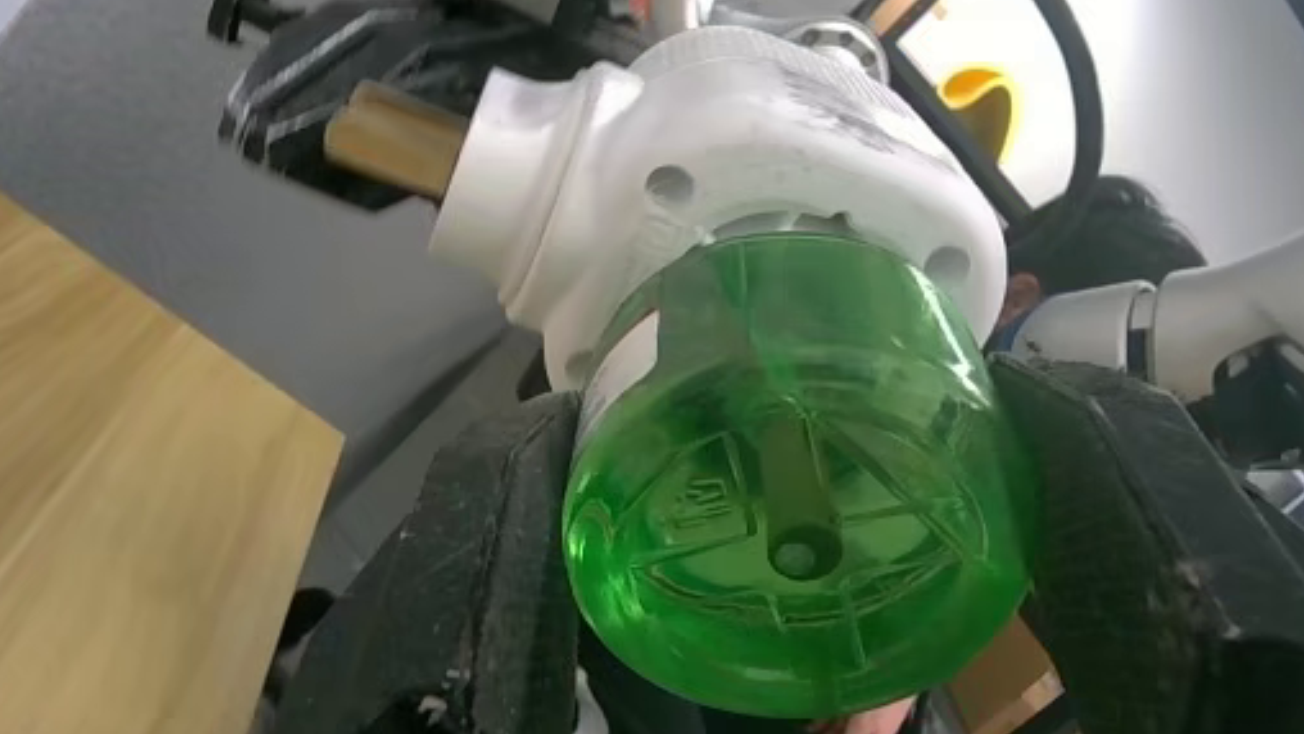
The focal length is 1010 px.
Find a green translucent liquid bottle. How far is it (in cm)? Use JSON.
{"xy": [799, 501], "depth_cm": 9.2}
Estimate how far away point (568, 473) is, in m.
0.093
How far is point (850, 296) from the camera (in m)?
0.097
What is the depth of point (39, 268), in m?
0.457
